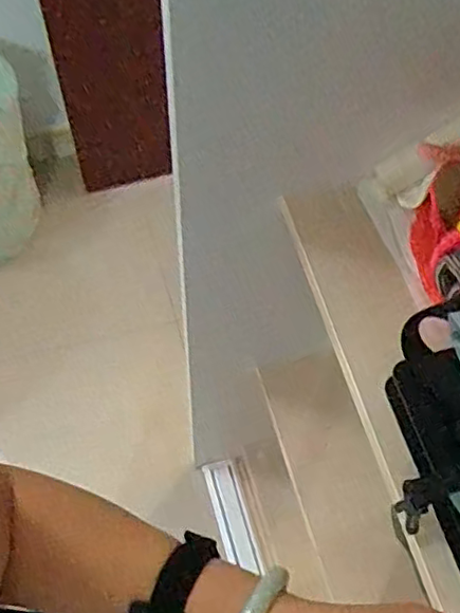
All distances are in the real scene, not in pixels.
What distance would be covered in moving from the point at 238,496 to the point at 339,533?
35.3 cm

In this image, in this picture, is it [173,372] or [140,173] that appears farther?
[140,173]

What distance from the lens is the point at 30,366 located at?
1.714 meters

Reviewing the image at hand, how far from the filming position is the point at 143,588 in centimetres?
38.6

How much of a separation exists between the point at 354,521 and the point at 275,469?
0.293 meters

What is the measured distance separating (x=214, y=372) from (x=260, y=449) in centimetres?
19.9

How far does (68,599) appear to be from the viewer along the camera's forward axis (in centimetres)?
38.5

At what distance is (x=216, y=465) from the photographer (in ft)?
4.595

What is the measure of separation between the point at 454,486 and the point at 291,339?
0.761 meters

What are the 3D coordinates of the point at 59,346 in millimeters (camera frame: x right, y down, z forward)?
(-448, 112, 1714)

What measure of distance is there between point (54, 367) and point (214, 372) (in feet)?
1.919

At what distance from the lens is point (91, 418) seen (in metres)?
1.655

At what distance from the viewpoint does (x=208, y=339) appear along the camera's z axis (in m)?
1.272

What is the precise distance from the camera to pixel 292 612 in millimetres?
343

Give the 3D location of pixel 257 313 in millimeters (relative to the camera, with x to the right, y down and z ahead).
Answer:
(51, 19, 1207)

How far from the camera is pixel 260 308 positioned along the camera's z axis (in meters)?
1.196

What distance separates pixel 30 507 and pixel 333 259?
48.8 cm

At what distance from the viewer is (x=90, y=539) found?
385 mm

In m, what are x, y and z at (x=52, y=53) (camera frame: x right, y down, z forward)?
(-0.339, -0.470, 1.341)
